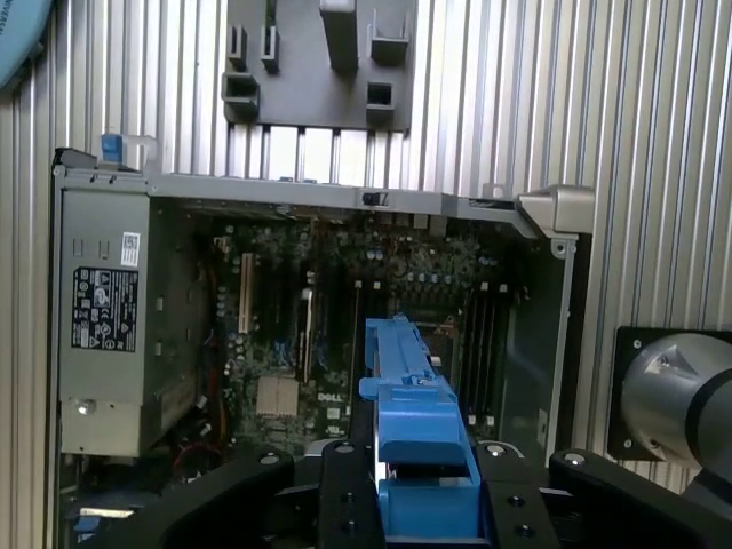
[INFO] Distance (the point at x=472, y=31, the point at x=580, y=445) (mm): 504
[INFO] farther object (the point at x=493, y=289 | the point at x=421, y=198): point at x=493, y=289
[INFO] the point at x=472, y=31 range from camera (mm): 502
